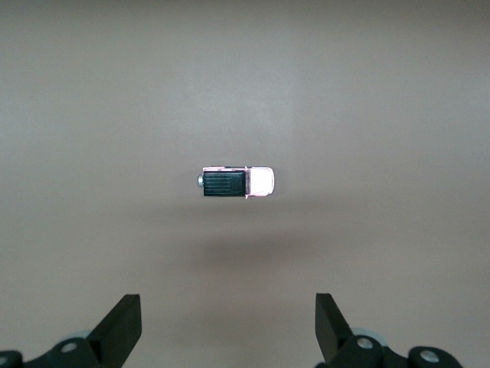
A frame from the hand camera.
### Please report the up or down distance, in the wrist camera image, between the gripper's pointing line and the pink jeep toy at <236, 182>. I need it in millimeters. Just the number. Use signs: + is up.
+41

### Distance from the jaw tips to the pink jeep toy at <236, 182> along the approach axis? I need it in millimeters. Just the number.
339

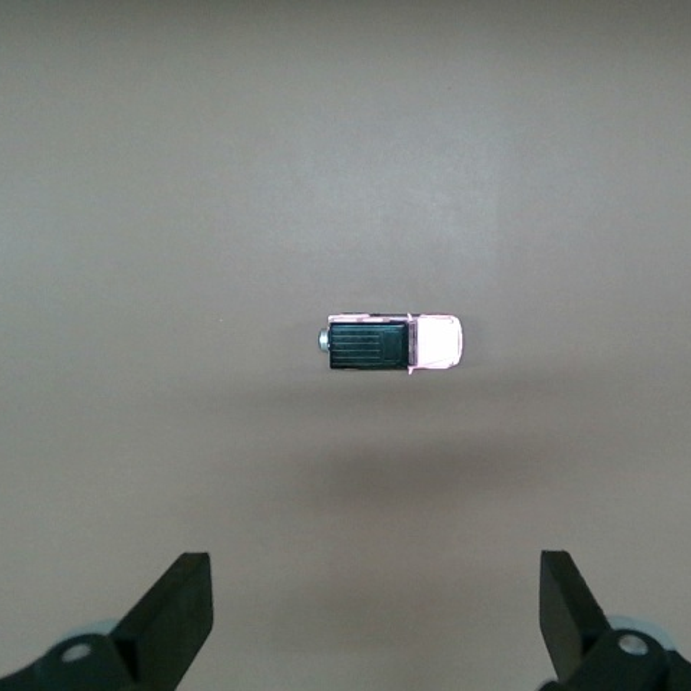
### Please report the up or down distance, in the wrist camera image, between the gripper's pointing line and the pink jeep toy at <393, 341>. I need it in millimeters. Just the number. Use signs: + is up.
+41

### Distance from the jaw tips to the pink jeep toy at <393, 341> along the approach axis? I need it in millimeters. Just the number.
339

